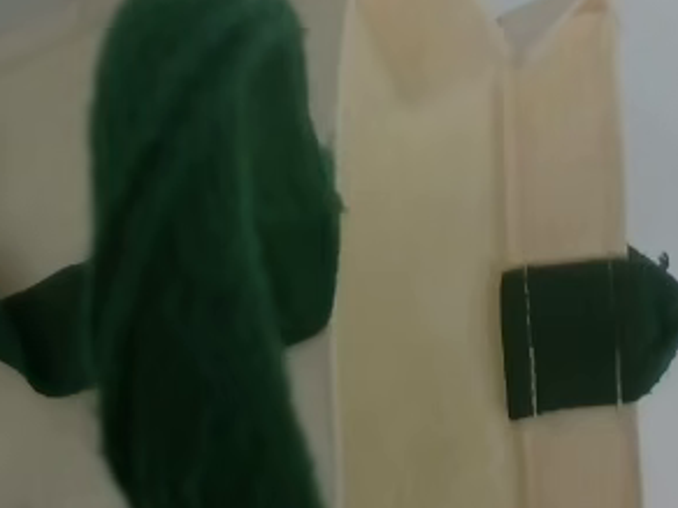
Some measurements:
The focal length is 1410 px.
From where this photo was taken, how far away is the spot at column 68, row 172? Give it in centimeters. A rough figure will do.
Roughly 46 centimeters.
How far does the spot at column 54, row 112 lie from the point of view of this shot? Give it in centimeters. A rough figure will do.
It's about 47 centimeters away.
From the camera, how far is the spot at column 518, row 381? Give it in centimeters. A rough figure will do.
About 49 centimeters from the camera.
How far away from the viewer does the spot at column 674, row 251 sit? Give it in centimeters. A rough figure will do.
It's 54 centimeters away.
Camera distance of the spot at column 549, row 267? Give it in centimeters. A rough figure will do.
Around 50 centimeters.
